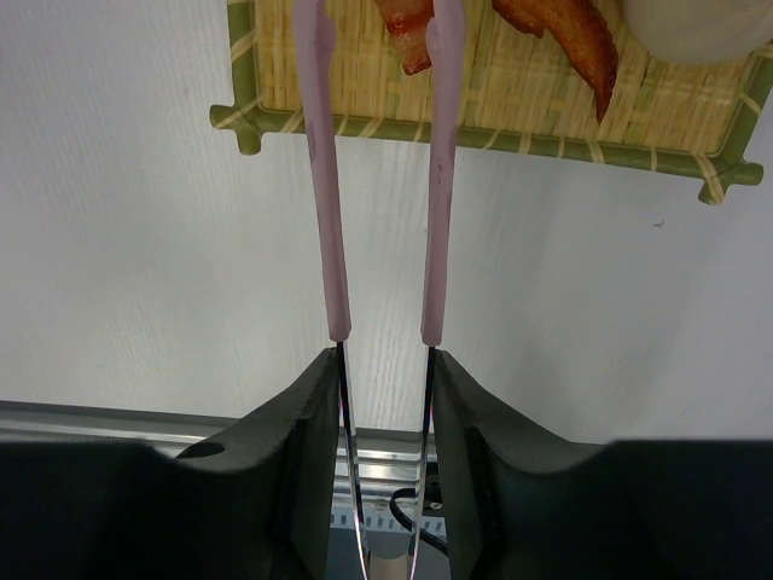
Q1. If the image were rotated 90 degrees clockwise, would the pale ball near 701,24 be above or below the red-brown chunk near 408,30? Answer in JSON.
A1. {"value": "below"}

Q2. In the camera's view, would moving the gripper a little to the left bring it sideways nearer to the pale ball near 701,24? Answer in JSON.
A2. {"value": "no"}

